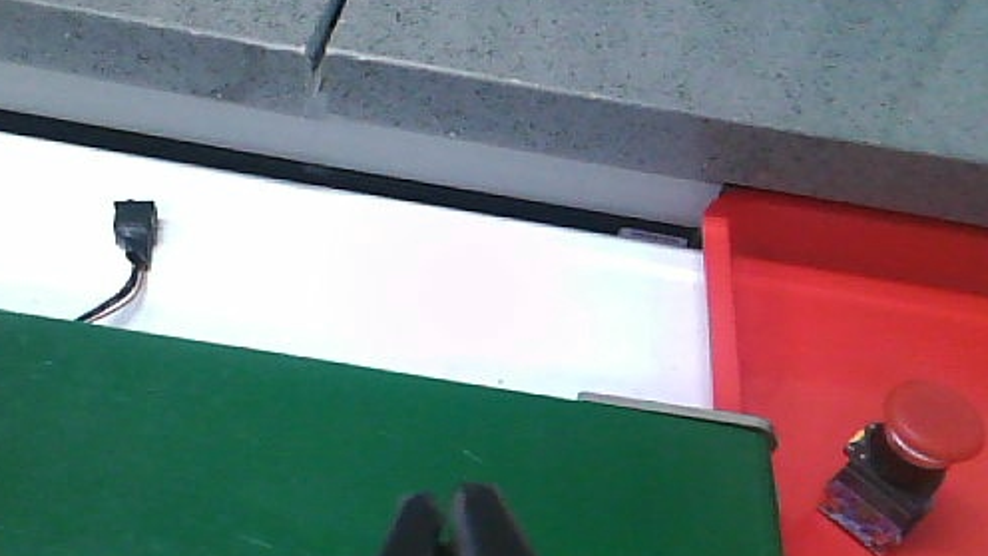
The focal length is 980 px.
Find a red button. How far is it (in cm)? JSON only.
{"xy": [935, 427], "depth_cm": 38.2}
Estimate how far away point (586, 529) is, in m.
0.349
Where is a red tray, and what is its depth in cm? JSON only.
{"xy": [841, 303], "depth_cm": 53.1}
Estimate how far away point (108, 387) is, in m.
0.369
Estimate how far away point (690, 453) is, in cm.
37.3
